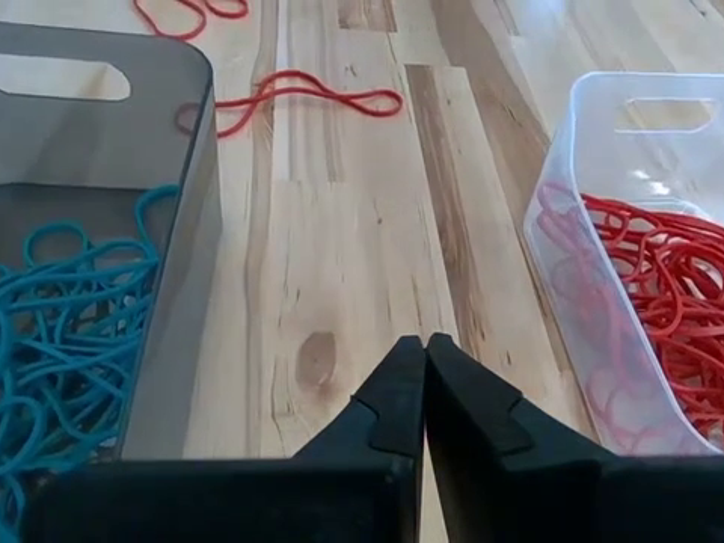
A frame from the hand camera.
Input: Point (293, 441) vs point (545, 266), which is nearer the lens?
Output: Point (293, 441).
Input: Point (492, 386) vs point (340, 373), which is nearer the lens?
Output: Point (492, 386).
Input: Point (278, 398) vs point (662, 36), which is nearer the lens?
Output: Point (278, 398).
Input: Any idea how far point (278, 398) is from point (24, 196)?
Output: 0.161m.
